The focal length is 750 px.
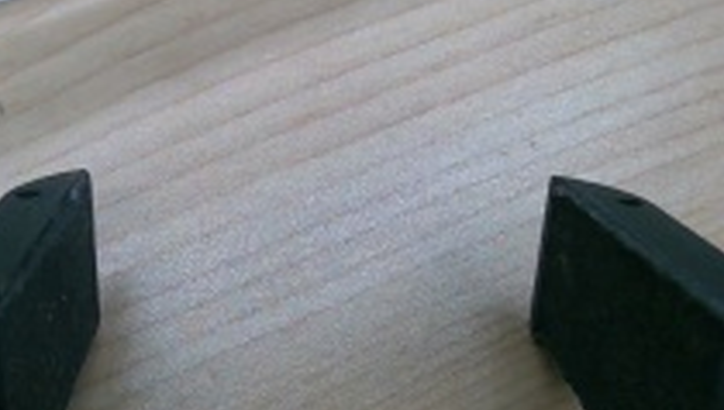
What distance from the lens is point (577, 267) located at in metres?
0.123

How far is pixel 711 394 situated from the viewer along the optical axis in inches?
3.46

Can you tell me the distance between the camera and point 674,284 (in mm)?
94

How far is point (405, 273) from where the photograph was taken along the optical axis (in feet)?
0.528

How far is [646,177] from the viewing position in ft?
0.592
